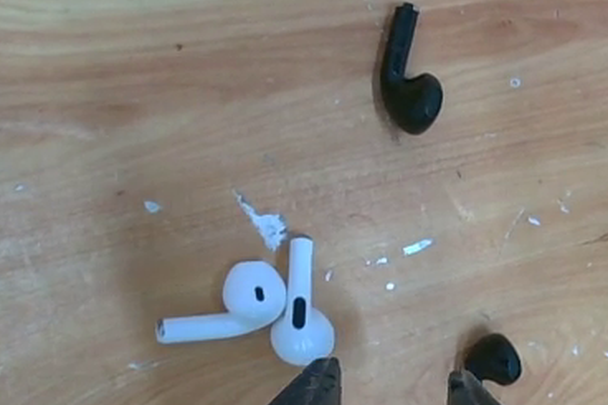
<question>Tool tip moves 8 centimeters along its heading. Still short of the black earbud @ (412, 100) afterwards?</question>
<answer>No</answer>
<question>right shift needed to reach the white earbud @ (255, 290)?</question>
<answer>No</answer>
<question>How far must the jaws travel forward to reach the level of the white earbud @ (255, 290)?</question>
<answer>About 2.4 centimeters</answer>
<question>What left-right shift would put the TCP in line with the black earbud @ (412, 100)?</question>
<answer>Right: 0.4 centimeters</answer>
